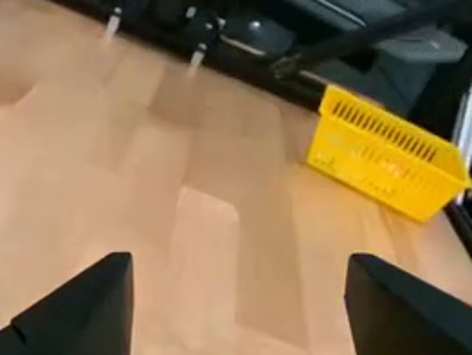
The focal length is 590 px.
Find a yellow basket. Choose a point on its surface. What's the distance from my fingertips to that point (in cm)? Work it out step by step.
Where the fingertips would meet: at (235, 279), depth: about 11.0 cm
Yellow basket: at (370, 150), depth: about 54.3 cm
Forward = object depth - fingertip depth = 54.3 - 11.0 = 43.3 cm
Right of the fingertips: about 16.5 cm
Down from the fingertips: about -4.4 cm
Distance = sqrt(forward^2 + right^2 + down^2) = sqrt(43.3^2 + 16.5^2 + (-4.4)^2) = 46.5 cm
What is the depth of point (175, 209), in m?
0.401
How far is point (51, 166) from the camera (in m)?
0.387
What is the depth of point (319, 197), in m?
0.507
